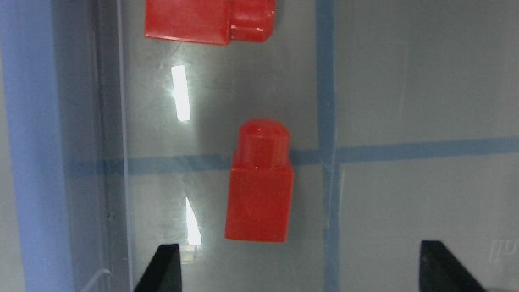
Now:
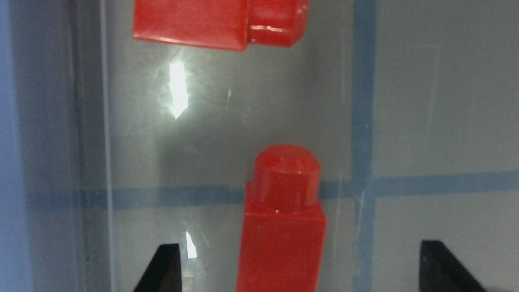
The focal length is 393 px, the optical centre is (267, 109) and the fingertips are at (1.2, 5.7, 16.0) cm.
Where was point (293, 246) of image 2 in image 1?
[268, 193]
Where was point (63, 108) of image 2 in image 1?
[89, 94]
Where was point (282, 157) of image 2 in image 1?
[259, 128]
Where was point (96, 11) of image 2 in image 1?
[114, 17]
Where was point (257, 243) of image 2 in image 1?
[240, 192]
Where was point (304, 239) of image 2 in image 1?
[276, 188]
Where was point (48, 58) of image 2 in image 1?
[78, 54]
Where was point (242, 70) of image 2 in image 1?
[228, 61]
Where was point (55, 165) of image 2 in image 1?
[84, 139]
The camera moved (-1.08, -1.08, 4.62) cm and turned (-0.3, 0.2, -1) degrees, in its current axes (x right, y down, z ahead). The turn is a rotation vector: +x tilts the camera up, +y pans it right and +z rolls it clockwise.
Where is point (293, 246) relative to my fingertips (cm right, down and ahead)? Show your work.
In image 1: (268, 193)
Lens distortion: small
Without the rotation = (268, 193) rotated by (0.3, -0.2, 1) degrees = (265, 191)
Disparity in y = 191 − 246 = -55 px
Pixels from centre = 191 − 109 = 82 px
Depth = (focal length × move down − pixels from centre × move ahead) ÷ disparity = (393 × (-1.08) − 82 × 4.62) ÷ (-55) = (-424.44 − 378.84) ÷ (-55) = -803.28 ÷ (-55) = 14.6 cm
Right of the camera = (x − centre x) × depth ÷ focal length = (293 − 267) × 14.6 ÷ 393 = 1.0 cm
Down from the camera = (y − centre y) × depth ÷ focal length = (246 − 109) × 14.6 ÷ 393 = 5.1 cm
Offset = (right, down, depth) − fingertips = (1.0, 5.1, 14.6) − (1.2, 5.7, 16.0) = (-0.2, -0.6, -1.4) cm
Would the fingertips close on that exact spot? yes
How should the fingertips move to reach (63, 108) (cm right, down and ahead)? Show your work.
In image 1: (89, 94)
Lens distortion: small
Without the rotation = (89, 94) rotated by (0.3, -0.2, 1) degrees = (88, 89)
Disparity in x = 88 − 63 = 25 px
Pixels from centre = 88 − 267 = -179 px
Depth = (focal length × move right − pixels from centre × move ahead) ÷ disparity = (393 × (-1.08) − (-179) × 4.62) ÷ 25 = (-424.44 − (-826.98)) ÷ 25 = 402.54 ÷ 25 = 16.1 cm
Right of the camera = (x − centre x) × depth ÷ focal length = (63 − 267) × 16.1 ÷ 393 = -8.4 cm
Down from the camera = (y − centre y) × depth ÷ focal length = (108 − 109) × 16.1 ÷ 393 = 0.0 cm
Offset = (right, down, depth) − fingertips = (-8.4, 0.0, 16.1) − (1.2, 5.7, 16.0) = (-9.6, -5.7, 0.1) cm
Would the fingertips close on that exact spot? no
